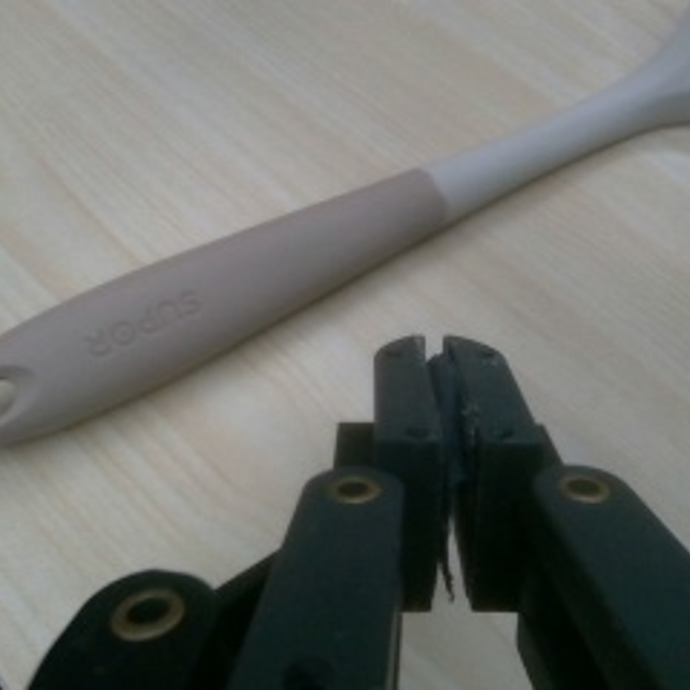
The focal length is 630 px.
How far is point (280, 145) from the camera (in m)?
0.172
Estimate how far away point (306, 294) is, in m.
0.147
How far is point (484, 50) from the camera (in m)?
0.191
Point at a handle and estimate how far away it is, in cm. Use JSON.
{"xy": [133, 332], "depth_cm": 12.9}
